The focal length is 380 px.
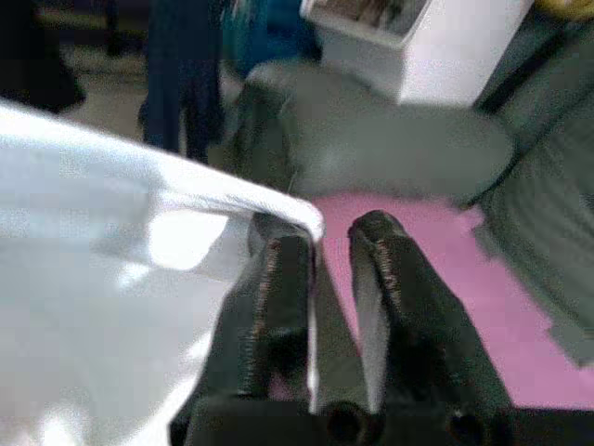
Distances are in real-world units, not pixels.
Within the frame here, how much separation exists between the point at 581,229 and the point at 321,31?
677 millimetres

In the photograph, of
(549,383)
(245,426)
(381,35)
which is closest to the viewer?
(245,426)

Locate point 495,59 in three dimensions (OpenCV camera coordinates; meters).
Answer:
(0.460, -0.373, 0.872)

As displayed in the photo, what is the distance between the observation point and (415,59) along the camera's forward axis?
0.732 metres

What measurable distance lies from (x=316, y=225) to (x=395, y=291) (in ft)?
0.106

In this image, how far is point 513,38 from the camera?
868 millimetres

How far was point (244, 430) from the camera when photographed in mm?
55

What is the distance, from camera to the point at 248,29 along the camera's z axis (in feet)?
2.918

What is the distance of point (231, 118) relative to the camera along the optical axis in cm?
94.6

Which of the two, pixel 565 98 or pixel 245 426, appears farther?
pixel 565 98

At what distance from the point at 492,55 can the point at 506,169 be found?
0.859ft

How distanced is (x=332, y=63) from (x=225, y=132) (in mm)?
315

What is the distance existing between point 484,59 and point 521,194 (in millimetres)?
318

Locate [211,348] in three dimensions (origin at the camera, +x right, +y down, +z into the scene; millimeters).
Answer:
(-15, 22, 66)

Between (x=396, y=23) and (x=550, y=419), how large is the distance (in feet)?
2.885

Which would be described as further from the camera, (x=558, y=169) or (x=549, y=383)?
(x=558, y=169)

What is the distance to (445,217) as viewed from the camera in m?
0.736

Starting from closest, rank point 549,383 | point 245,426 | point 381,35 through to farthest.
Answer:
1. point 245,426
2. point 549,383
3. point 381,35

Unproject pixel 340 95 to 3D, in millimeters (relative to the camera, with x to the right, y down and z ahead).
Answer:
(88, -251, 761)

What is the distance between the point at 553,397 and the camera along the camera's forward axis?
52.8 cm

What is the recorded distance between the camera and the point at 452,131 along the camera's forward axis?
0.806 meters

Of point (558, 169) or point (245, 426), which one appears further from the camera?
point (558, 169)

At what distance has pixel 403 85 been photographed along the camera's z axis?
771 mm
